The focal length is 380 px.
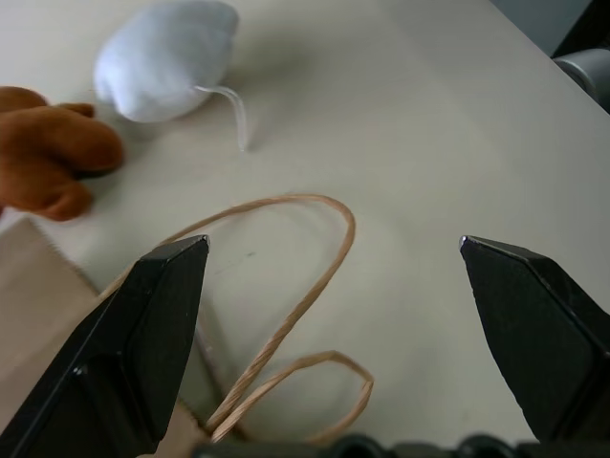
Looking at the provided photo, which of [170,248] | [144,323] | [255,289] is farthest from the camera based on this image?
[255,289]

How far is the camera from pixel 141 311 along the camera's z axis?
6.5 cm

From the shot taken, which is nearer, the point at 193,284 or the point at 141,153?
the point at 193,284

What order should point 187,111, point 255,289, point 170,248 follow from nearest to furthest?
point 170,248
point 255,289
point 187,111

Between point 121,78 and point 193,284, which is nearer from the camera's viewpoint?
point 193,284

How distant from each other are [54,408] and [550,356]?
84mm

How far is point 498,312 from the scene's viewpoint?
0.09 m

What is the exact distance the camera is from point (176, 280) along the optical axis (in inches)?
3.11

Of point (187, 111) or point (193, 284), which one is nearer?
point (193, 284)

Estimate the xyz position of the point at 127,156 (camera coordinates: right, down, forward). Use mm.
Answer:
(-101, -41, 214)

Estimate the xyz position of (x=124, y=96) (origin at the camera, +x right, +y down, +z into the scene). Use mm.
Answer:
(-97, -72, 203)

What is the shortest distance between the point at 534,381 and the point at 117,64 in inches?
9.01

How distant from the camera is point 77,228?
0.653ft

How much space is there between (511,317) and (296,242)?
0.10 metres

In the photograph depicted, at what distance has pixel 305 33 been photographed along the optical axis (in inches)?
9.19

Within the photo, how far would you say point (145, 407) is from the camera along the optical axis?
66 mm

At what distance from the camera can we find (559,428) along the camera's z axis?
68mm

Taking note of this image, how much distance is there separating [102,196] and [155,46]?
8.6cm

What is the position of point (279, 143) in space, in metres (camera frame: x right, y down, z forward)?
(-0.014, -0.044, 0.198)

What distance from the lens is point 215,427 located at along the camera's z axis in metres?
0.12

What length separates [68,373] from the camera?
5.7cm

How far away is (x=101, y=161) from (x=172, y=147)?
3.8cm
